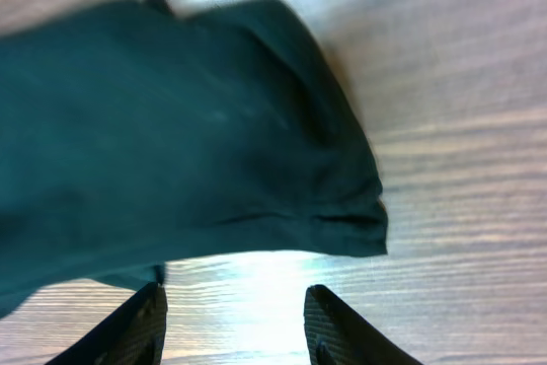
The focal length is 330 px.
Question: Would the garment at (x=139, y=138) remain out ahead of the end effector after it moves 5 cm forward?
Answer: Yes

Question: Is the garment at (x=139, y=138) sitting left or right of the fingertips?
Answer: Looks like left.

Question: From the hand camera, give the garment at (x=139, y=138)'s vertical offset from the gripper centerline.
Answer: Nudge it 1.6 cm up.

